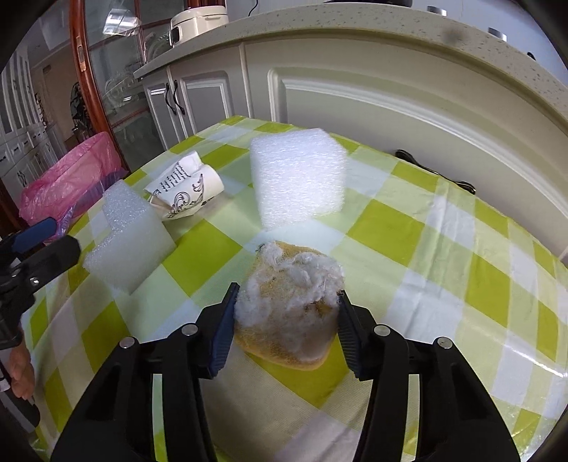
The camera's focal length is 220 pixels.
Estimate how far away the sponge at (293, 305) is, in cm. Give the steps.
True size ~ 5.3 cm
Edges: (239, 290), (337, 318)
Apparent size = sqrt((337 - 239)**2 + (318 - 290)**2) = 102 px
Depth = focal length * true size / apparent size = 220 * 5.3 / 102 = 11.4 cm
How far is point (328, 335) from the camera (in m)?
0.099
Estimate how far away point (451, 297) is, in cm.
12.1
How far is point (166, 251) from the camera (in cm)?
16.2
